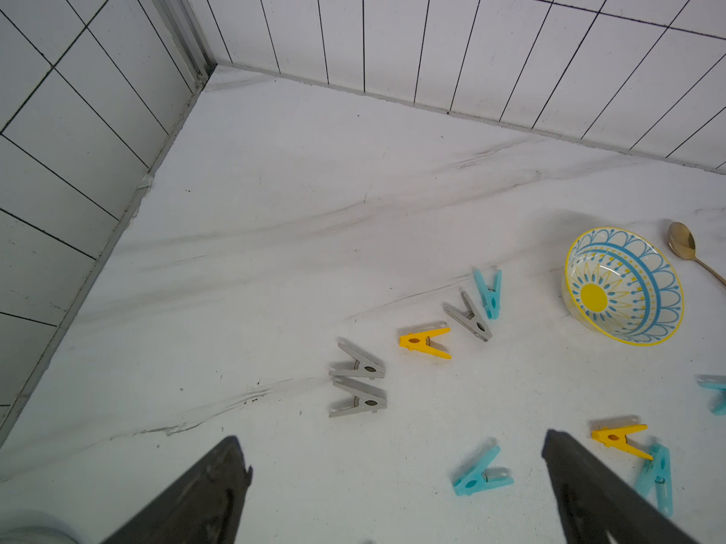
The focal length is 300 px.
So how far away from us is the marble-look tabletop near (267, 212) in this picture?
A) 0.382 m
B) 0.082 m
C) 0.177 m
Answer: A)
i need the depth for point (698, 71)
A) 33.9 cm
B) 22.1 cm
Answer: A)
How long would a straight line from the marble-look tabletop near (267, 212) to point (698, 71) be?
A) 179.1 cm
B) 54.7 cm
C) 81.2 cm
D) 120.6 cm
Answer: B)
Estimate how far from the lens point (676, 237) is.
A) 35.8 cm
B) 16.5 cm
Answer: A)
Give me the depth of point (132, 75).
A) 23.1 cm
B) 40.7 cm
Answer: B)
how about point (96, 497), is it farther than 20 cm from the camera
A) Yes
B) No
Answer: A)
